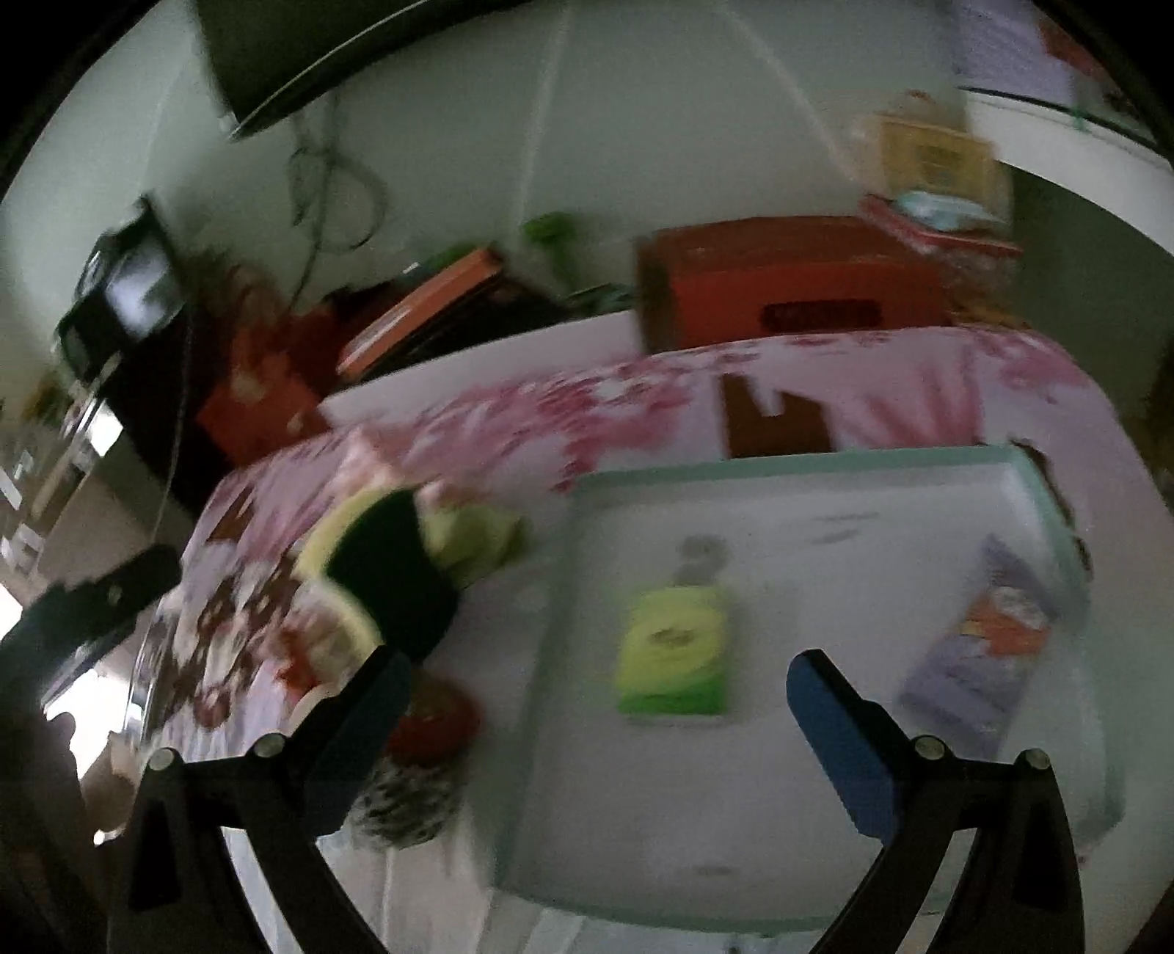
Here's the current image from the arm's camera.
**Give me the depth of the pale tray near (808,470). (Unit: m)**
0.243 m.

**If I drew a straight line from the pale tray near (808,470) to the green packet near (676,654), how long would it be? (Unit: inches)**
Around 5.4 in.

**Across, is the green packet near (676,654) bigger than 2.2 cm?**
yes

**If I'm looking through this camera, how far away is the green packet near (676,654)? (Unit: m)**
About 0.190 m.

